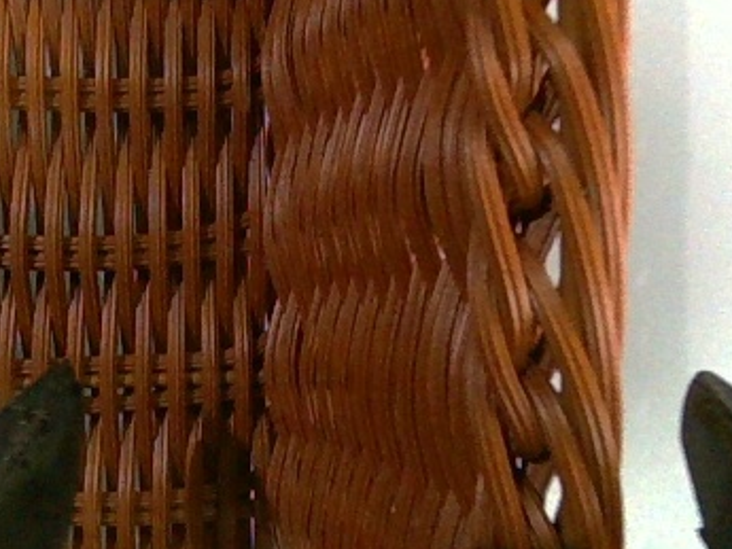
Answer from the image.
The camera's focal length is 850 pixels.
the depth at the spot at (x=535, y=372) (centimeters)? 8.2 centimeters
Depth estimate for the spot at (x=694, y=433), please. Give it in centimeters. 10.2 centimeters
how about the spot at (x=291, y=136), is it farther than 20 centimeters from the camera no
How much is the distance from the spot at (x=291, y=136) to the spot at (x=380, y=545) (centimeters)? 5.9 centimeters
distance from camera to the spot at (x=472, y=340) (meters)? 0.083 meters
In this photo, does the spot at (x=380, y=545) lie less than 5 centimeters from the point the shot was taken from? no
